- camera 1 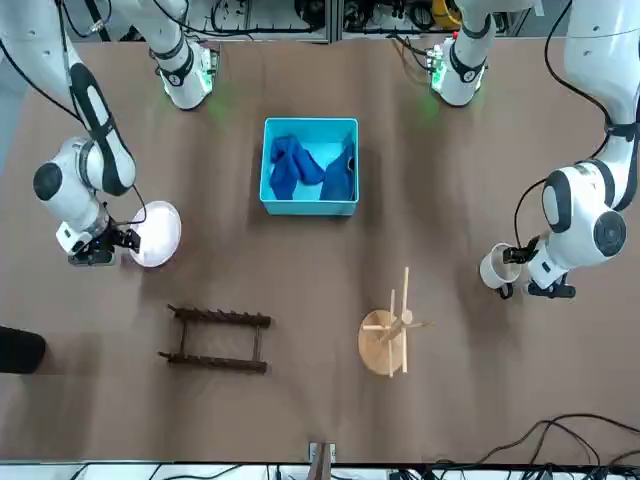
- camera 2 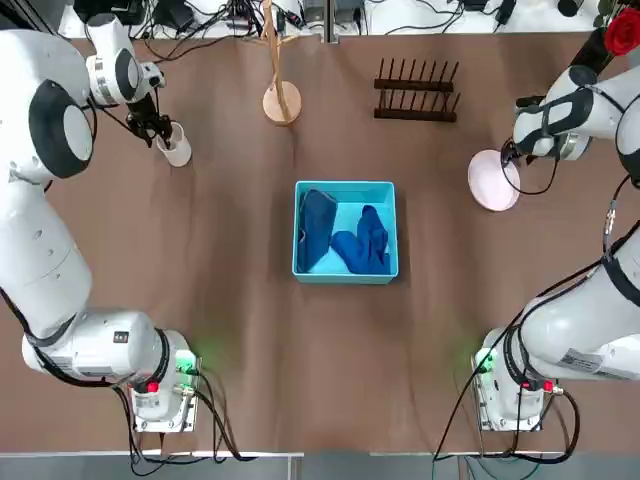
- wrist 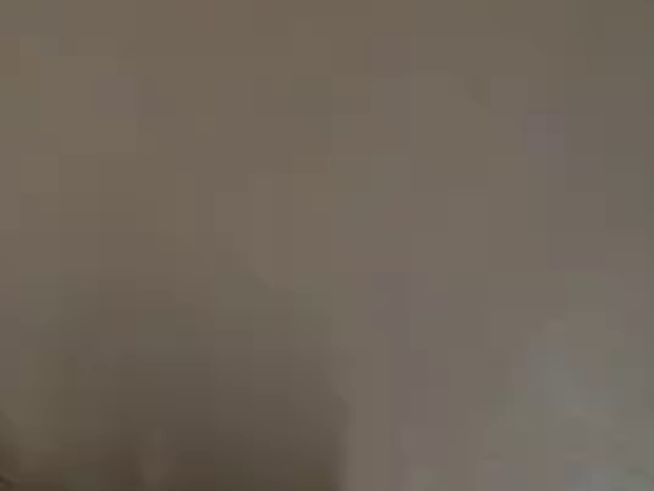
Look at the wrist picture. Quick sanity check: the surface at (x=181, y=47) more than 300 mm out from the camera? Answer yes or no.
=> No.
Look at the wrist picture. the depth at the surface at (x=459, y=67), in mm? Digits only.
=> 171
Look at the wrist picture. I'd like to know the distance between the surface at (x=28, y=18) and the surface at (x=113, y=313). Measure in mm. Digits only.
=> 52
